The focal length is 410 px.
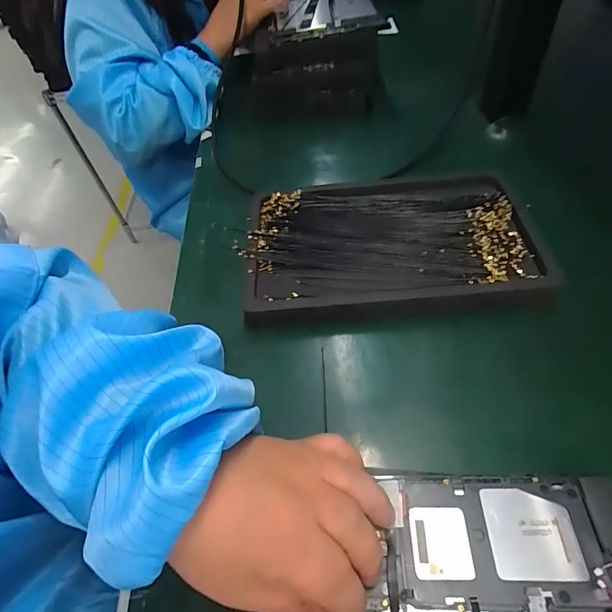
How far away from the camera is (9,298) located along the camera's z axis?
0.217 meters

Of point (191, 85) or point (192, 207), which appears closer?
point (192, 207)

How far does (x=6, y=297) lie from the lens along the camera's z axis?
216 millimetres

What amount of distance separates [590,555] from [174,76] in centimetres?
61.9

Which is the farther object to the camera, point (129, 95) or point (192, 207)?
point (129, 95)

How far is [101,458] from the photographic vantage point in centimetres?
17.1

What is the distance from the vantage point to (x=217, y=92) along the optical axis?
1.800ft

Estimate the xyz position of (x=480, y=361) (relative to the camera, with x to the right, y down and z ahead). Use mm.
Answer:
(125, 40, 295)

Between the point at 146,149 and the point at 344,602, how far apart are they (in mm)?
614

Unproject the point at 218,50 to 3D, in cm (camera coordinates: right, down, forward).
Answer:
(-12.2, -35.7, 57.5)

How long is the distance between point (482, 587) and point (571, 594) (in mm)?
39

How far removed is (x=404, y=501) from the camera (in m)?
0.222

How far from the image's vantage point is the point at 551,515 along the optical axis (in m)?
0.212

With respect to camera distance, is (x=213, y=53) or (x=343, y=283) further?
(x=213, y=53)

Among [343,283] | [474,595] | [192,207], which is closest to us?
[474,595]

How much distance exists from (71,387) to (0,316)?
63 mm

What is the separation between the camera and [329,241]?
0.369 meters

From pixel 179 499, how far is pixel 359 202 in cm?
31.4

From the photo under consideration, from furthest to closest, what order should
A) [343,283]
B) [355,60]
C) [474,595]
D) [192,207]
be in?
[355,60] > [192,207] > [343,283] > [474,595]

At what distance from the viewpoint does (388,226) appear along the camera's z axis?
37.1 cm

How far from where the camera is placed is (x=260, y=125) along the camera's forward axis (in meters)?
0.562

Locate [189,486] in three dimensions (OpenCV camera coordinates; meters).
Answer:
(-0.045, 0.069, 0.158)

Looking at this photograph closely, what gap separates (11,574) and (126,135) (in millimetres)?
532
